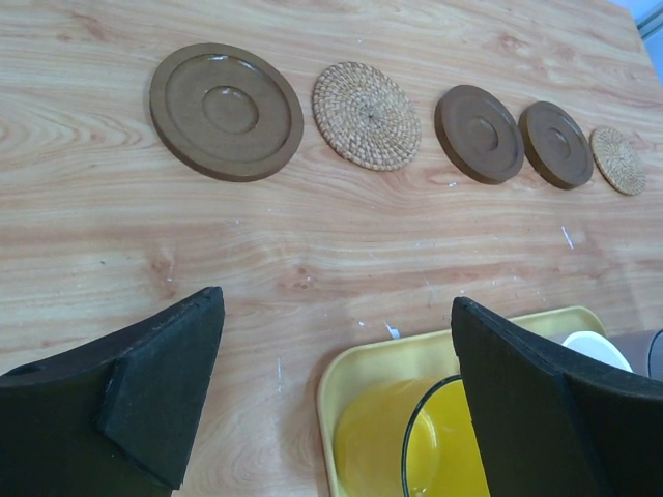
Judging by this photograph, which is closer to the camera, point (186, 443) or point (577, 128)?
point (186, 443)

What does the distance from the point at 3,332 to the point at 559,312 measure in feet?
1.363

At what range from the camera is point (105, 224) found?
0.242 m

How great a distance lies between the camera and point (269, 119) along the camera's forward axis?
30.5cm

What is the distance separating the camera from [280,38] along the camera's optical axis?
34.3cm

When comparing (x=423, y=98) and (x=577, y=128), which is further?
(x=577, y=128)

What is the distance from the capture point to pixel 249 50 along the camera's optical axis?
325 millimetres

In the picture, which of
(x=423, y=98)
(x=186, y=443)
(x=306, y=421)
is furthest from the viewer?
(x=423, y=98)

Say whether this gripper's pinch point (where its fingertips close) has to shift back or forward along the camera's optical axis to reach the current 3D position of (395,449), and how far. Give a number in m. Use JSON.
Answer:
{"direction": "forward", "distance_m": 0.043}

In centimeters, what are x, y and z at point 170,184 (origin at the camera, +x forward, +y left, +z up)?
(26.6, 11.1, 4.5)

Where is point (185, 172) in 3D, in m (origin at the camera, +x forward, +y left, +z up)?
(0.273, 0.103, 0.054)

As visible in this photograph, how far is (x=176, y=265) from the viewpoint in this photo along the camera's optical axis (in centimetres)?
25.3

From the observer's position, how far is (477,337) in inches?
4.78

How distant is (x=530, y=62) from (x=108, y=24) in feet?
1.547

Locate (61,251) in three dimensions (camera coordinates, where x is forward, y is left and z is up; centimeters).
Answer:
(22.8, 15.7, 0.1)

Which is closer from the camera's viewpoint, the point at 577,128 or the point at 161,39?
the point at 161,39

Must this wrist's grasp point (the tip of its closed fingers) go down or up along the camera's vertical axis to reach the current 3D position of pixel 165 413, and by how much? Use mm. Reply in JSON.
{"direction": "down", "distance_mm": 22}

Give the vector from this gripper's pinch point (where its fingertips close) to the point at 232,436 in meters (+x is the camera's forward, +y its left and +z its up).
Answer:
(0.088, 0.061, -0.090)

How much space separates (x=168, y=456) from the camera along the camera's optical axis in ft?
0.340

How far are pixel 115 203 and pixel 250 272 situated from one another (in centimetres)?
9.3

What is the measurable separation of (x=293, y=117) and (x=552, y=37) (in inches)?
17.80

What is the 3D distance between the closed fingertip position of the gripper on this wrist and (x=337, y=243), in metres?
0.160

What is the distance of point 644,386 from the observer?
0.070 metres

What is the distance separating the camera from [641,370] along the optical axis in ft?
1.019

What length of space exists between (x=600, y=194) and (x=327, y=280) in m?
0.389

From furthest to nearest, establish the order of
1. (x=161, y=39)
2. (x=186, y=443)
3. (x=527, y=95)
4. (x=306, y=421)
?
(x=527, y=95)
(x=161, y=39)
(x=306, y=421)
(x=186, y=443)

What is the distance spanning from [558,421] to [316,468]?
0.695 ft
